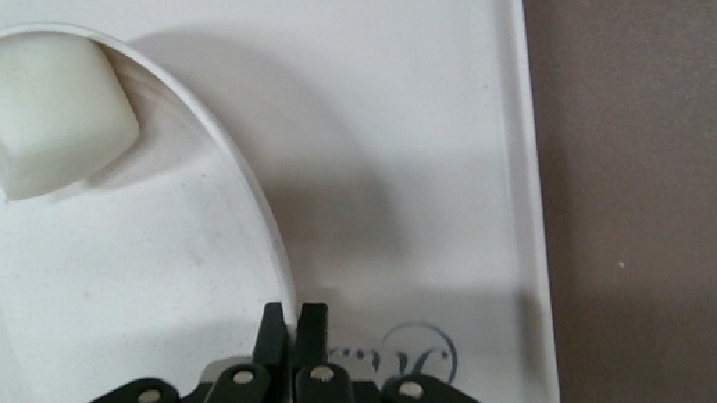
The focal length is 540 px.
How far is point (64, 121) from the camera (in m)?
0.17
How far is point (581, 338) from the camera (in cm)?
15.6
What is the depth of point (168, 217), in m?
0.19
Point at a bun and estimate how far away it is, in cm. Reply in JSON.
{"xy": [50, 114], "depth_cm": 16.9}
